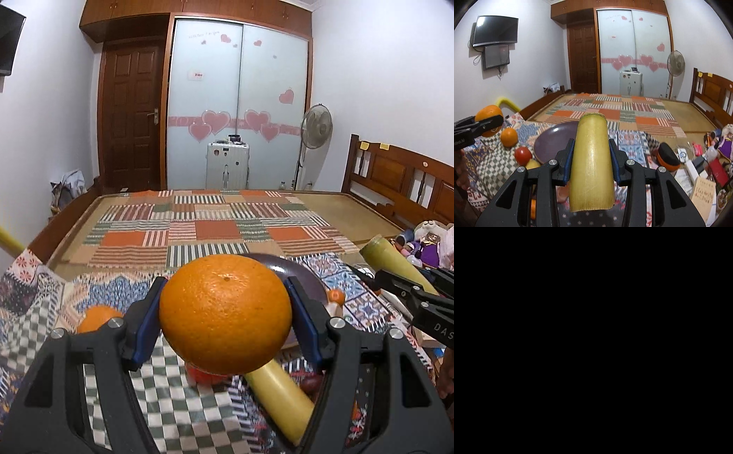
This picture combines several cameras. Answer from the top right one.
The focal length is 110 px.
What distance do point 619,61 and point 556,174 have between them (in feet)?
6.977

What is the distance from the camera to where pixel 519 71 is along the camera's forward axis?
1.259m

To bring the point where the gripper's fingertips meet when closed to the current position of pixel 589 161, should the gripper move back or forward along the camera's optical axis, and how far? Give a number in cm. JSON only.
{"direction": "back", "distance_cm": 4.9}

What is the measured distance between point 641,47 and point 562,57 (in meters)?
1.910

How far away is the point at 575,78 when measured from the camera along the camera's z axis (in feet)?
9.151

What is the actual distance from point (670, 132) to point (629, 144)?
52.2 cm

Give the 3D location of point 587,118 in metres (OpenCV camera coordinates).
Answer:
(-0.003, 0.003, 0.123)

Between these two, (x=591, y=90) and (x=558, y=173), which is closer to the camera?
(x=558, y=173)

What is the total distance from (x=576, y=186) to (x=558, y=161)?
1.00 inches

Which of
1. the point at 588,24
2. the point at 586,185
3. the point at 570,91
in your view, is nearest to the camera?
the point at 586,185

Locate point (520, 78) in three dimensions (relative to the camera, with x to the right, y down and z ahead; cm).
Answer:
(-105.1, -56.5, 129.9)

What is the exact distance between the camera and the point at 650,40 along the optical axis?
142.0cm

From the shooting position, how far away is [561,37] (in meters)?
2.181

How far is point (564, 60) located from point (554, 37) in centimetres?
73.1

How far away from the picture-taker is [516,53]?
43.51 inches

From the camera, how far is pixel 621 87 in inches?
67.13

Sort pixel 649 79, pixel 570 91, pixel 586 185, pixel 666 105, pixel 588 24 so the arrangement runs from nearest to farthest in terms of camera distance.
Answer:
pixel 586 185 < pixel 666 105 < pixel 649 79 < pixel 588 24 < pixel 570 91

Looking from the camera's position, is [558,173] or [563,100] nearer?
[558,173]

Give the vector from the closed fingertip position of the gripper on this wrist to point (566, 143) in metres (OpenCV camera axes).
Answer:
(-0.066, 0.039, 0.154)

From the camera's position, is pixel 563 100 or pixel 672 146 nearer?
pixel 672 146

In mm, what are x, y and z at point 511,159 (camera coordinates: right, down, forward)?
(-217, 119, 223)

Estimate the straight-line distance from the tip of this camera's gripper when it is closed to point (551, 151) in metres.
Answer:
0.170

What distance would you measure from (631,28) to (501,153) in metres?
2.363

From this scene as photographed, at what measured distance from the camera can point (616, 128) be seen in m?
0.673

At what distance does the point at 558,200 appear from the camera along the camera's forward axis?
0.450 ft

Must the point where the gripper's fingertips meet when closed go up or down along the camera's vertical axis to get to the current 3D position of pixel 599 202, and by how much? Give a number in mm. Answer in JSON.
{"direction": "down", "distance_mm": 21}

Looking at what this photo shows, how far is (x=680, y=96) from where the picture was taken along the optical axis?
138.3 centimetres
